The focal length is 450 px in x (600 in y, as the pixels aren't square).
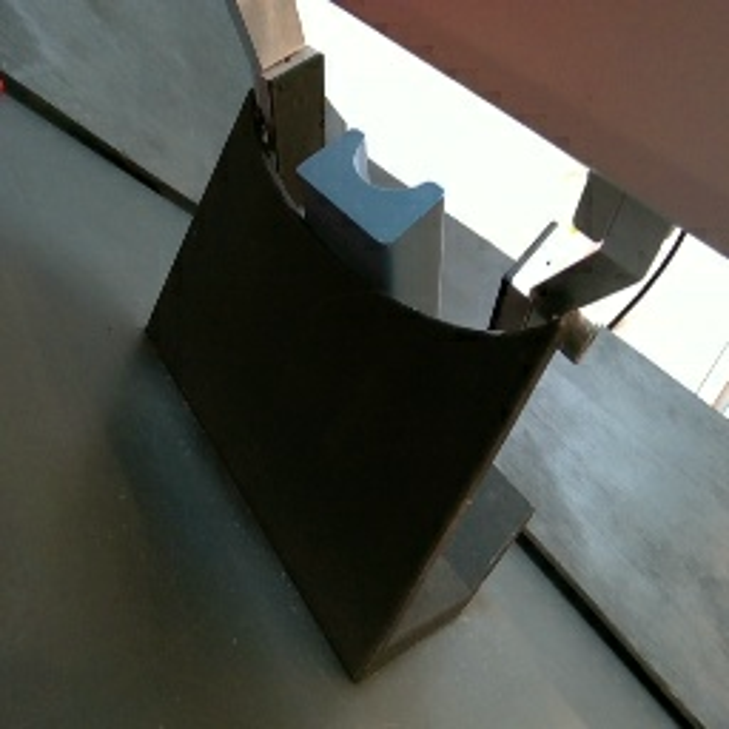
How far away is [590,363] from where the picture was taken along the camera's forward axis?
0.382 m

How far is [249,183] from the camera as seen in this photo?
144 mm

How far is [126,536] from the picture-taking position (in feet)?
0.289

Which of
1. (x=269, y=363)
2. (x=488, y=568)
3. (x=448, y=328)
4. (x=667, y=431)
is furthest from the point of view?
(x=667, y=431)

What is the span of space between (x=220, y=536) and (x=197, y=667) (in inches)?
1.23

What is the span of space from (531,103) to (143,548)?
0.093m

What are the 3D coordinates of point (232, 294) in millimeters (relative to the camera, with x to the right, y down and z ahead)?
(-39, -17, 142)

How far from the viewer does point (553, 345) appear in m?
0.091

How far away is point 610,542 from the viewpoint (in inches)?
11.46

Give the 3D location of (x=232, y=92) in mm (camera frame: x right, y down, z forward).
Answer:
(-119, -199, 427)

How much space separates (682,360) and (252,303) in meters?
0.492

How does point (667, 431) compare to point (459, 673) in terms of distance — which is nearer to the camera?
point (459, 673)

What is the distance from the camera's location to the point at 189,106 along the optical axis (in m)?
0.381

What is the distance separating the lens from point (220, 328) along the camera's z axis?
0.142 metres

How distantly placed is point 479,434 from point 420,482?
0.016m

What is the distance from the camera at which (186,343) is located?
15.0cm

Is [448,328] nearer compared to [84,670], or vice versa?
[84,670]

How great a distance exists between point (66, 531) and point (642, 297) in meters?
0.549

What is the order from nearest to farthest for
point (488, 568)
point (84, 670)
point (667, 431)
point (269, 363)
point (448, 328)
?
point (84, 670), point (448, 328), point (269, 363), point (488, 568), point (667, 431)

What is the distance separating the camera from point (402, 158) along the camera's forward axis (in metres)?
0.676

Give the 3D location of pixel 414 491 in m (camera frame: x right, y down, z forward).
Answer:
(0.013, 0.021, 0.101)

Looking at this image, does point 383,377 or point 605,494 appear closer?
point 383,377

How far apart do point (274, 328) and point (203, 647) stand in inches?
2.68
